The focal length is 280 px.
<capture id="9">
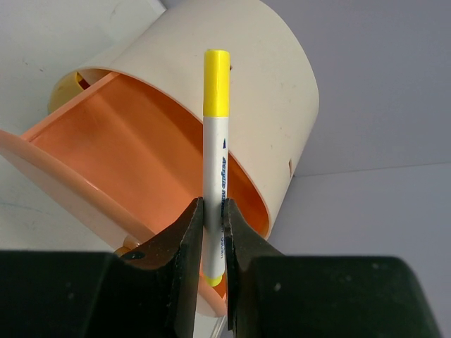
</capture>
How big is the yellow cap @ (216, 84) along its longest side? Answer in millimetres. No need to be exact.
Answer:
Around 29 mm
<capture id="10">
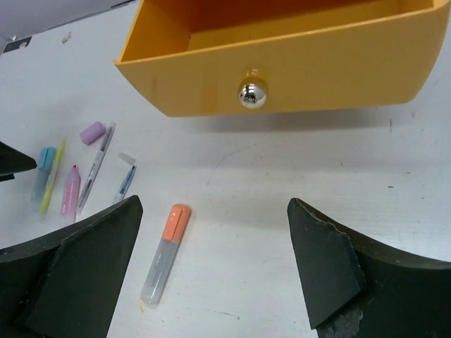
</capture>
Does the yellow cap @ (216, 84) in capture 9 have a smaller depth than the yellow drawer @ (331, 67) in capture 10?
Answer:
Yes
